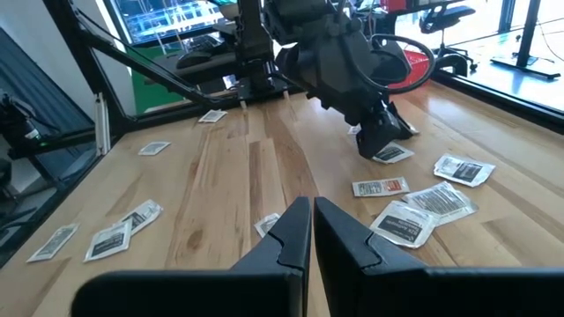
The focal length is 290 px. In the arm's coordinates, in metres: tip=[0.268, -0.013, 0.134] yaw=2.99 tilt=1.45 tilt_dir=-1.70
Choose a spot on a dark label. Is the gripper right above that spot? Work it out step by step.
Dark label: pixel (397, 225)
Where the gripper would land: below the picture
Error right in the picture ~ 0.069 m
Error up in the picture ~ 0.132 m
Picture right, in the arm's axes = (cos(yaw), sin(yaw)) = (cos(2.99), sin(2.99)) = (-0.989, 0.151)
Picture up, in the arm's axes = (-sin(yaw), cos(yaw)) = (-0.151, -0.989)
Move = error right * picture right + error up * picture up = 0.069 * (-0.989, 0.151) + 0.132 * (-0.151, -0.989) = (-0.088, -0.120) m
Goal = tip + move = (0.268, -0.013) + (-0.088, -0.120) = (0.180, -0.133) m
Distance to move = sqrt((-0.088)**2 + (-0.120)**2) = 0.149 m
Lined up (within 0.02 m)? 0.149 >= 0.02, so no
